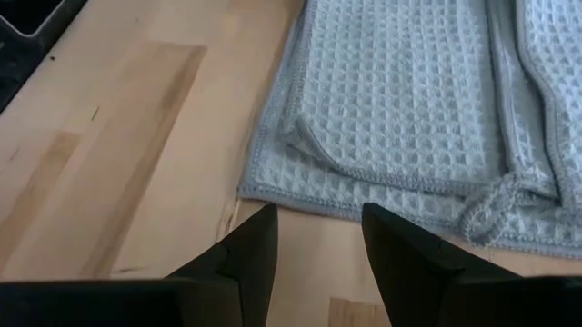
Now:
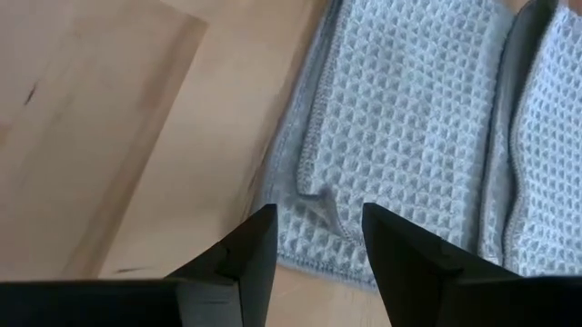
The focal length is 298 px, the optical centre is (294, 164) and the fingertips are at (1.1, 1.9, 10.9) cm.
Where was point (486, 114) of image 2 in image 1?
[484, 44]
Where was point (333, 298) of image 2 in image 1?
[338, 234]
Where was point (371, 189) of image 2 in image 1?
[362, 128]
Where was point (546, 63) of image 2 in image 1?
out of view
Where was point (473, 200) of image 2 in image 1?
[491, 120]
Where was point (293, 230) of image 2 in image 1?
[287, 172]
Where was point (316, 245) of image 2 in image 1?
[314, 185]
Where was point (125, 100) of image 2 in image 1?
[150, 108]
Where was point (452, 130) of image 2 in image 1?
[444, 65]
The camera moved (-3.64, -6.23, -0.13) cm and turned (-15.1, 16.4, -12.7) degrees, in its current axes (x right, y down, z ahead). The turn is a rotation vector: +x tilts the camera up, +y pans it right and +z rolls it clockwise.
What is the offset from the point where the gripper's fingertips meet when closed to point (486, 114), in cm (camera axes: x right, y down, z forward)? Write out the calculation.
In image 1: (484, 44)
Lens distortion: small
Corrected for the turn = (484, 44) rotated by (15.1, -16.4, 12.7) degrees = (424, 4)
Shift in y = 4 - 114 = -110 px
Pixels from centre = 4 - 164 = -160 px
Depth = (focal length * move down - pixels from centre * move ahead) / shift = (298 * (-6.23) - (-160) * (-0.13)) / (-110) = (-1856.54 - 20.8) / (-110) = -1877.34 / (-110) = 17.1 cm
Right of the camera: about 11.2 cm
Down from the camera: about -2.9 cm
Offset = (right, down, depth) - fingertips = (11.2, -2.9, 17.1) - (1.1, 1.9, 10.9) = (10.1, -4.8, 6.2) cm
Is that point where the fingertips would close? no
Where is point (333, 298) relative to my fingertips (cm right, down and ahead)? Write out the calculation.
In image 1: (338, 234)
Lens distortion: small
Corrected for the turn = (338, 234) rotated by (15.1, -16.4, 12.7) degrees = (245, 153)
Shift in y = 153 - 298 = -145 px
Pixels from centre = 153 - 164 = -11 px
Depth = (focal length * move down - pixels from centre * move ahead) / shift = (298 * (-6.23) - (-11) * (-0.13)) / (-145) = (-1856.54 - 1.43) / (-145) = -1857.97 / (-145) = 12.8 cm
Right of the camera = (x - centre x) * depth / focal length = (333 - 294) * 12.8 / 298 = 1.7 cm
Down from the camera = (y - centre y) * depth / focal length = (298 - 164) * 12.8 / 298 = 5.8 cm
Offset = (right, down, depth) - fingertips = (1.7, 5.8, 12.8) - (1.1, 1.9, 10.9) = (0.6, 3.9, 1.9) cm
Is that point where the fingertips would close? no
